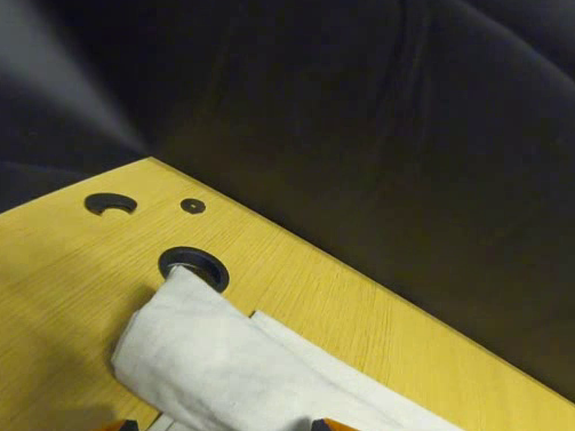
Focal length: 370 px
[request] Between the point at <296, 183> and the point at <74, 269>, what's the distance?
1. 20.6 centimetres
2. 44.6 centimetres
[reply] 1
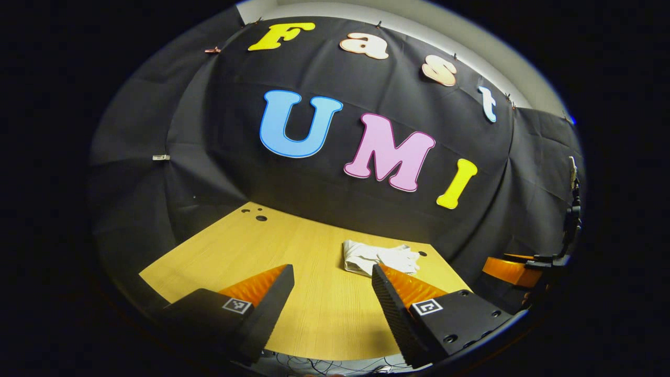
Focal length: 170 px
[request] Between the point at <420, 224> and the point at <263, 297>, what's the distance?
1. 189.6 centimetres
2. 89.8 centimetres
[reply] 2
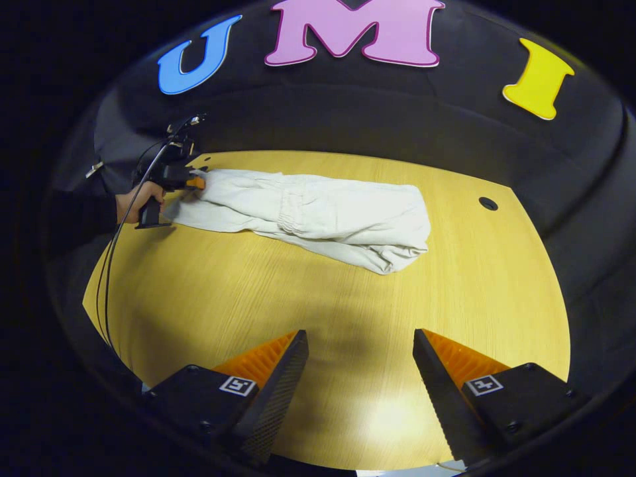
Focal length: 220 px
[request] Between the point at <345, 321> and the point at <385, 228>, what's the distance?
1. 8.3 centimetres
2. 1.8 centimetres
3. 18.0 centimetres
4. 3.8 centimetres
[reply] 3
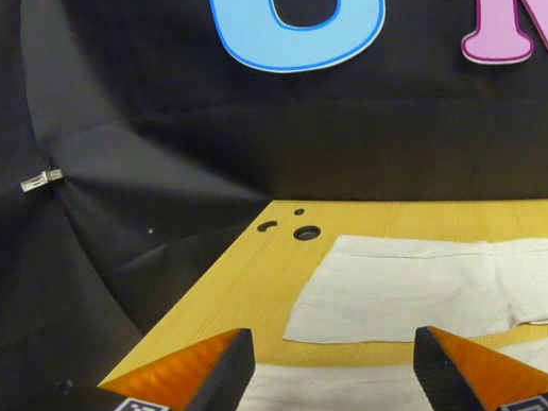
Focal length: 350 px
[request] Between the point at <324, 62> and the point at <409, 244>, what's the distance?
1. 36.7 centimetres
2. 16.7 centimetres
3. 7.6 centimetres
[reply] 1
